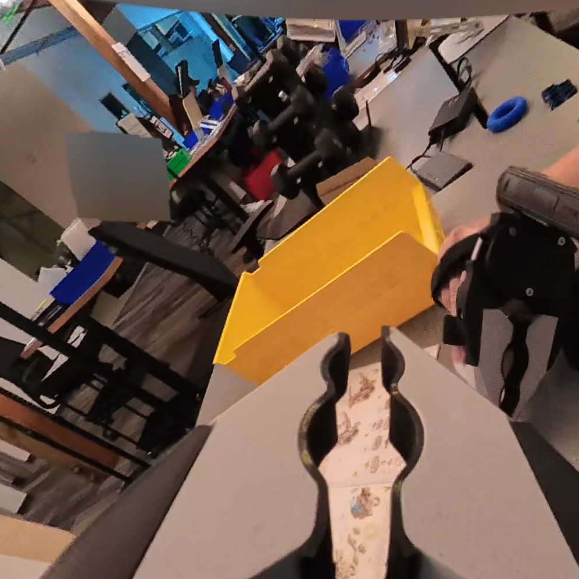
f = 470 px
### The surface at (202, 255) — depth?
161.6cm

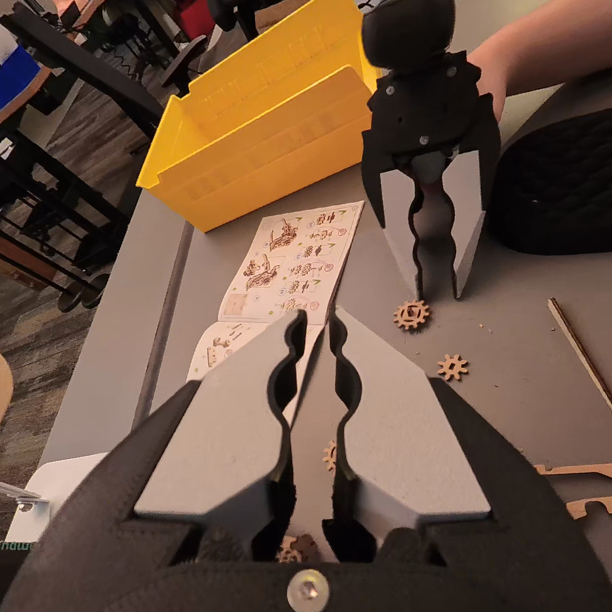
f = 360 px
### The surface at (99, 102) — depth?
502.6cm

